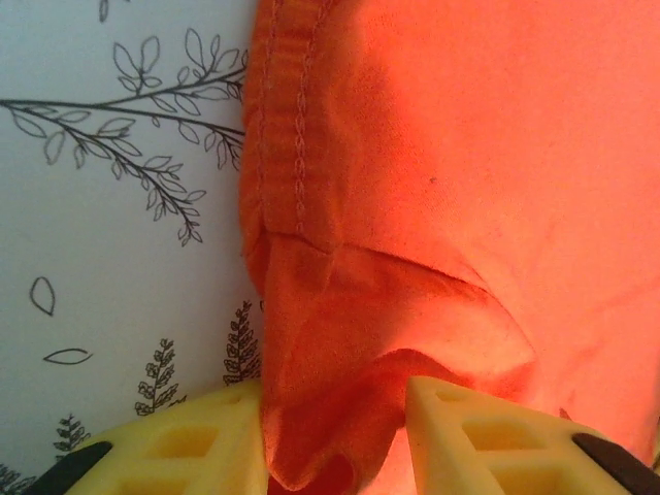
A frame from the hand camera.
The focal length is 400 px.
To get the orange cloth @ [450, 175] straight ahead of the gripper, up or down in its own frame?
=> up
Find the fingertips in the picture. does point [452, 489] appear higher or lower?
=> lower
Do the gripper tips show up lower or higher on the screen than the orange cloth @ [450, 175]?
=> lower
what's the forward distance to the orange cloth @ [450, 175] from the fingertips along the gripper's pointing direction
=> about 0.041 metres
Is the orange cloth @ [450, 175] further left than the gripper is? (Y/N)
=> N
